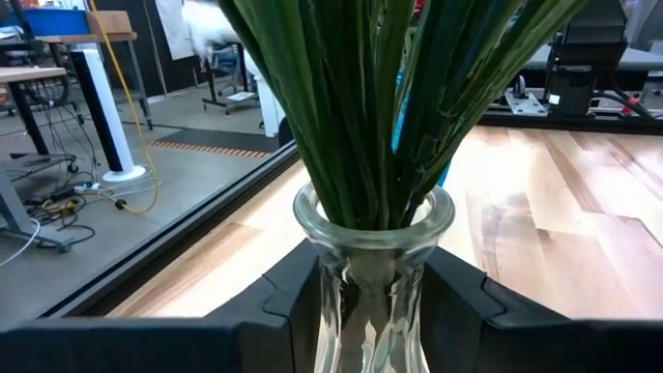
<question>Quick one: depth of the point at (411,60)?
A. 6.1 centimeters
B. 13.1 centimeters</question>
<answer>A</answer>
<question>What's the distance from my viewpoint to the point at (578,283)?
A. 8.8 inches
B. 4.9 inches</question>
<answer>A</answer>
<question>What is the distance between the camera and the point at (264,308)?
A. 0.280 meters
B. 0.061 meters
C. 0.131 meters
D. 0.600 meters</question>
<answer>B</answer>
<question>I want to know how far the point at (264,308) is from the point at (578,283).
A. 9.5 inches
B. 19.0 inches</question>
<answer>A</answer>
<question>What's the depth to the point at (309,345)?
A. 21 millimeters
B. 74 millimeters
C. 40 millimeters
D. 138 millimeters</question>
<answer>B</answer>
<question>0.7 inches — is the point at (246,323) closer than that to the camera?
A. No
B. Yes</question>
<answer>A</answer>
